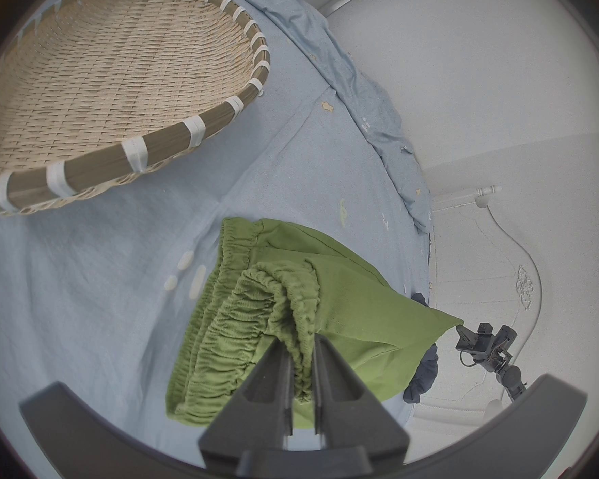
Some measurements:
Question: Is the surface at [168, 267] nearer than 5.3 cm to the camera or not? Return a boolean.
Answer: False

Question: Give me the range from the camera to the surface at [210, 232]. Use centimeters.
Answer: 13.5 cm

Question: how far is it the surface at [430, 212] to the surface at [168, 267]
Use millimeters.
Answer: 1037 mm

